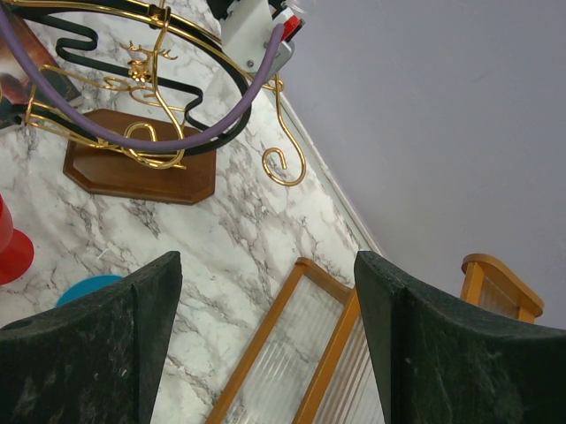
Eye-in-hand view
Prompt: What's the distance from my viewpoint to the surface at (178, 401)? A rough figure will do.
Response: In this image, the depth of the surface at (178, 401) is roughly 47 cm.

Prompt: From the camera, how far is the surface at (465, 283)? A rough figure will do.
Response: The camera is separated from the surface at (465, 283) by 37 cm.

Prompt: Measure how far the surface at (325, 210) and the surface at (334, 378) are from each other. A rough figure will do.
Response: The actual distance between the surface at (325, 210) and the surface at (334, 378) is close to 30 cm.

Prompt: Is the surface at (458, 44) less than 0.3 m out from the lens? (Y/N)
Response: N

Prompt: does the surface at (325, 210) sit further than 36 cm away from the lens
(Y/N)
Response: Y

